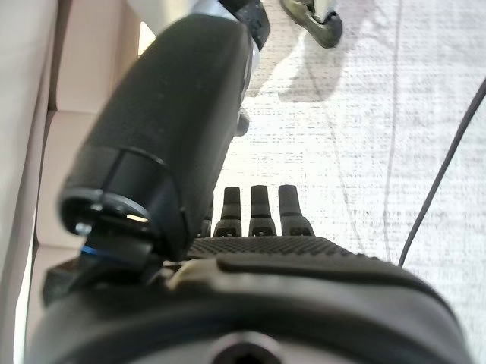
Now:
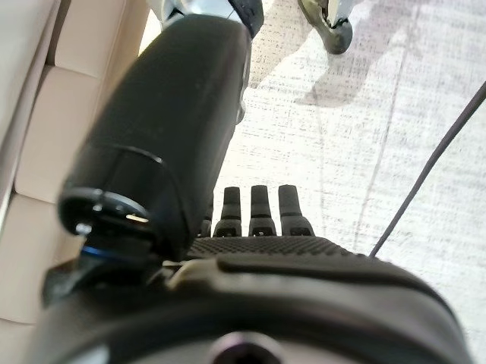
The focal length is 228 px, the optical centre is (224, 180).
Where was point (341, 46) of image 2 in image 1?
[333, 39]
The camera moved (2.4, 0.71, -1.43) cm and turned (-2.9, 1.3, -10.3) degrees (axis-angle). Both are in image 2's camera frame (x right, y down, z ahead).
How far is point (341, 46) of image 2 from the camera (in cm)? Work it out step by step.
Same point in image 1: (333, 39)
Lens distortion: small
Corrected for the turn = (333, 39) rotated by (2.9, -1.3, 10.3) degrees = (355, 46)
Parallax in x = 355 − 341 = 14 px
Pixels from centre = 355 − 224 = 131 px
Depth = (focal length × move right − pixels from centre × move ahead) ÷ parallax = (228 × 2.4 − 131 × (-1.43)) ÷ 14 = (547.2 − (-187.33)) ÷ 14 = 734.53 ÷ 14 = 52.5 cm
